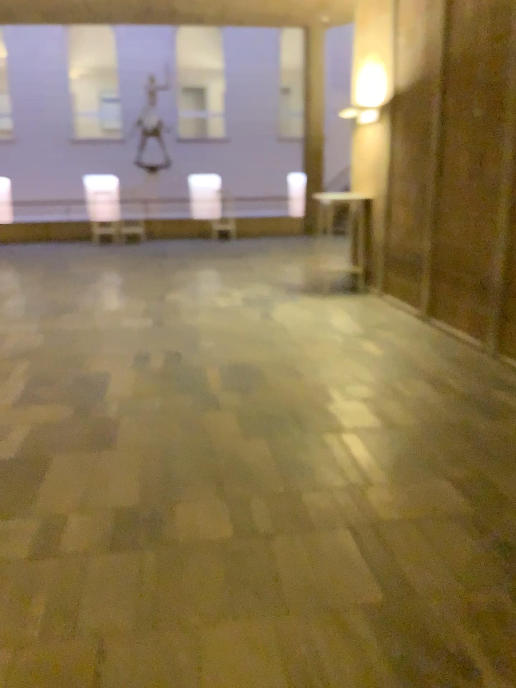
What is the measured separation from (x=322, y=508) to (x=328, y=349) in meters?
2.42

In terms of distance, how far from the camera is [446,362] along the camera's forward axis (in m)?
4.50

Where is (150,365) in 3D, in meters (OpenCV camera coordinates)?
(-0.82, 0.22, 4.49)

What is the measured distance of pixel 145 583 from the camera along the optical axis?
6.79ft

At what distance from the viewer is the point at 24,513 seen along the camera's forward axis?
8.32ft

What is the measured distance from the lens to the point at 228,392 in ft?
12.9

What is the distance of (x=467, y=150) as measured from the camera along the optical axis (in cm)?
469

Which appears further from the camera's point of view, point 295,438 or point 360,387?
point 360,387

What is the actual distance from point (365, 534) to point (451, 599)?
0.44 m

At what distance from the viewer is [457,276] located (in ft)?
16.3

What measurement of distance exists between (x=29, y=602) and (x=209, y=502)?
0.84m

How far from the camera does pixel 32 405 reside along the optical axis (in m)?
3.76

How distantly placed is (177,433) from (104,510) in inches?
33.1

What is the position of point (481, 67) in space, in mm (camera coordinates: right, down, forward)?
(1698, -2039, 4426)

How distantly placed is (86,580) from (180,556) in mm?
346

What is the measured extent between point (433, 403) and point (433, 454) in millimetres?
733

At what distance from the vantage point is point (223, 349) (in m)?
4.86

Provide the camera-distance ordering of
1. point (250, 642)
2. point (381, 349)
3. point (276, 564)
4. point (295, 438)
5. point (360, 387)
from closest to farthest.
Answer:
point (250, 642), point (276, 564), point (295, 438), point (360, 387), point (381, 349)

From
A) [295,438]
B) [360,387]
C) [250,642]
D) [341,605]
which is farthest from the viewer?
[360,387]

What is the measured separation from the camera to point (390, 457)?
9.83 ft

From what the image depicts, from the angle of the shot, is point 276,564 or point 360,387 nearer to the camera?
point 276,564

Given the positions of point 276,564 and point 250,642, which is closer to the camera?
point 250,642

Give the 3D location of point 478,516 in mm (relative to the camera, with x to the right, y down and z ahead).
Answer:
(934, 757, 2465)
